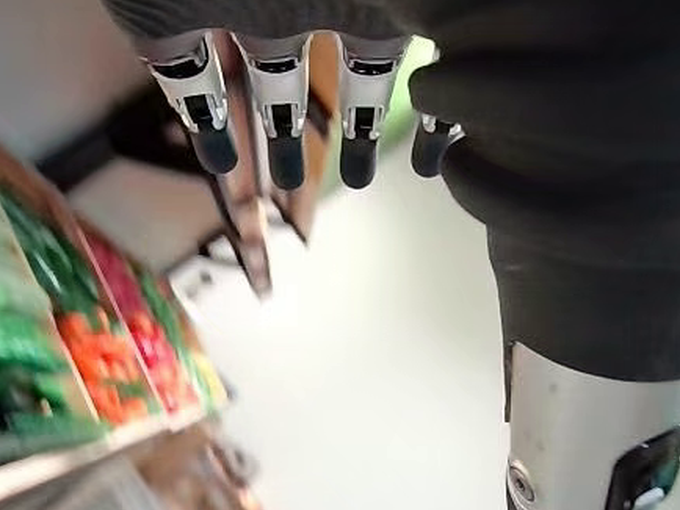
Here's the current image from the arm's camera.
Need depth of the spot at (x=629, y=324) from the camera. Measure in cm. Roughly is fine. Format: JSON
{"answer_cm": 7}
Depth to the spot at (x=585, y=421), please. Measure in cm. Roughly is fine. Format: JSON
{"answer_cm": 8}
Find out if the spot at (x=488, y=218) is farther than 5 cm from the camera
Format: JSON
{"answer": true}
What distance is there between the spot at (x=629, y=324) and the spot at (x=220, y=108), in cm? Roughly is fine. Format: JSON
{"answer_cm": 14}
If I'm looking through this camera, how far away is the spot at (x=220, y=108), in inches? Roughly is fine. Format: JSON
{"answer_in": 6}
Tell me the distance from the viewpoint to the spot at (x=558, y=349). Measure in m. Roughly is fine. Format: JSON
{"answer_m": 0.07}
